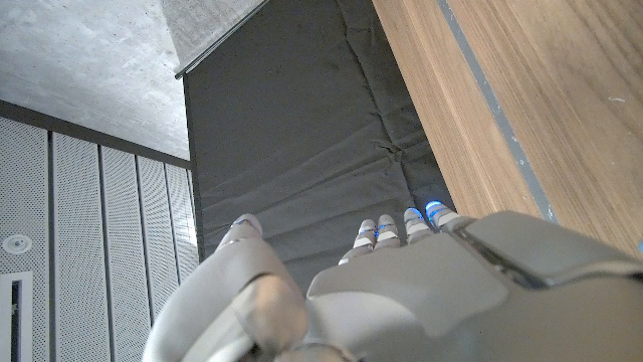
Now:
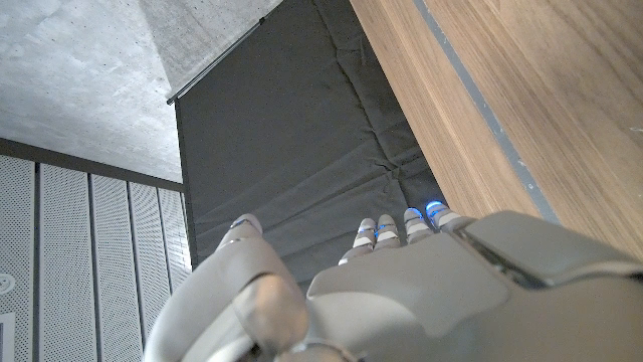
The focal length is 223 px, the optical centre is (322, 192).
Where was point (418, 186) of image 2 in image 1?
[420, 170]
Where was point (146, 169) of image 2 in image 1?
[153, 144]
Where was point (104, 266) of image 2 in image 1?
[114, 239]
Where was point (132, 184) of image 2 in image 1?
[140, 158]
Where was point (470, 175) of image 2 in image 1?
[469, 155]
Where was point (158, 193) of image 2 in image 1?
[165, 168]
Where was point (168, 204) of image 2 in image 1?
[175, 179]
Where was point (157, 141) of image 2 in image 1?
[164, 116]
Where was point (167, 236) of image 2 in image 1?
[173, 210]
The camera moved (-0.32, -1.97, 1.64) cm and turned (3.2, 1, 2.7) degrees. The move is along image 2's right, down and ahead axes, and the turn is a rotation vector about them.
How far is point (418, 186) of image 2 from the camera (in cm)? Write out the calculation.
Match in image 1: (420, 170)
Lens distortion: small
Without the rotation = (420, 170) rotated by (-3.2, -1, -2.7) degrees = (414, 178)
Disparity in y = 178 - 186 = -8 px, too small to triangulate
Depth ≈ 57.3 cm
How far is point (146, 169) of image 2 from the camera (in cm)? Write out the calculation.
Match in image 1: (153, 144)
Lens distortion: small
Without the rotation = (153, 144) rotated by (-3.2, -1, -2.7) degrees = (147, 164)
Disparity in y = 164 - 169 = -5 px, too small to triangulate
Depth ≈ 152.4 cm
